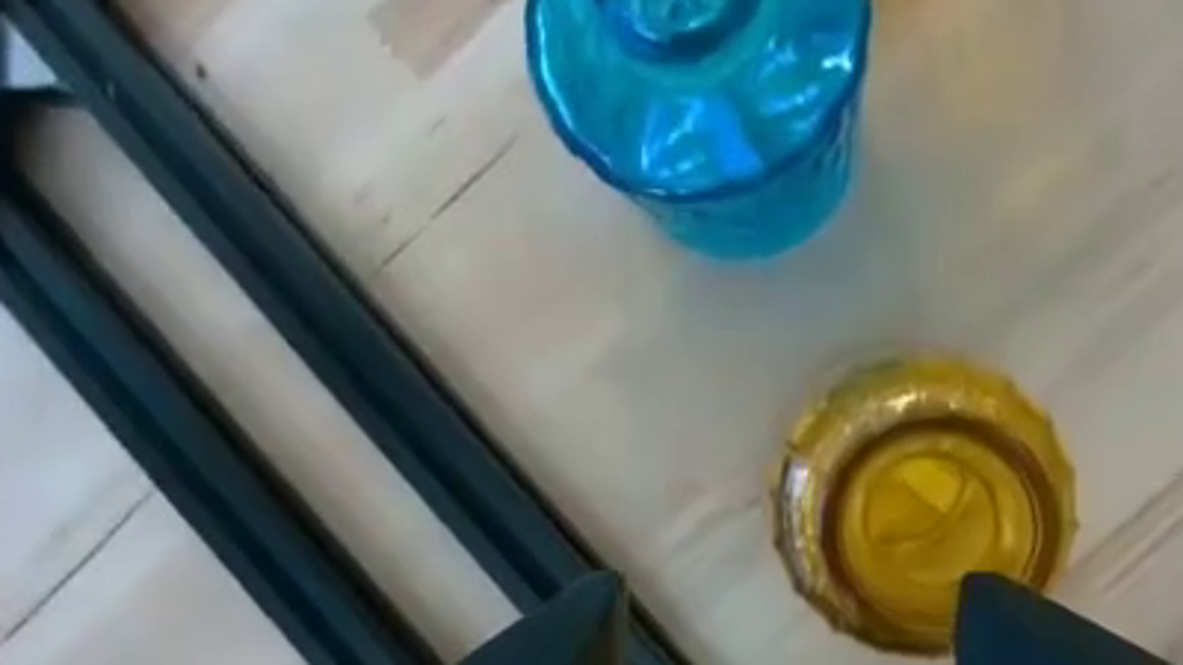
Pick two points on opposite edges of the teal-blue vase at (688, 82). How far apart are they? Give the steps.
Physical size ≈ 5.7 cm
Opposite edges: (533, 82), (862, 82)
Size in pixels = 862 - 533 = 329 px
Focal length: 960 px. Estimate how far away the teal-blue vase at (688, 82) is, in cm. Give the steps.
Depth = focal length × physical size / size in pixels = 960 × 5.7 / 329 = 16.6 cm
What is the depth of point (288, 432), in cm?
27.0
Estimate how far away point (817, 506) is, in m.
0.162
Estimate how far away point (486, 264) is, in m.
0.262
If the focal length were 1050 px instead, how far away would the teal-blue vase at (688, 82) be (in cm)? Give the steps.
Depth = focal length × physical size / size in pixels = 1050 × 5.7 / 329 = 18.2 cm
